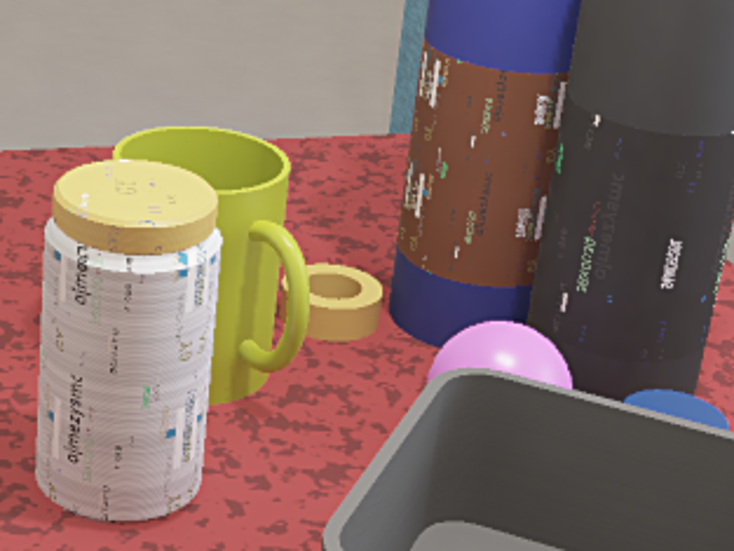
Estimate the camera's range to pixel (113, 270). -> About 69 centimeters
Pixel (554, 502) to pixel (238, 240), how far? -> About 19 centimeters
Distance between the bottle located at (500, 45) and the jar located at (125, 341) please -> About 26 centimeters
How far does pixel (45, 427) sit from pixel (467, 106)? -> About 27 centimeters
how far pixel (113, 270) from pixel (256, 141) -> About 19 centimeters
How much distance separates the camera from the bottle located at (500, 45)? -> About 86 centimeters
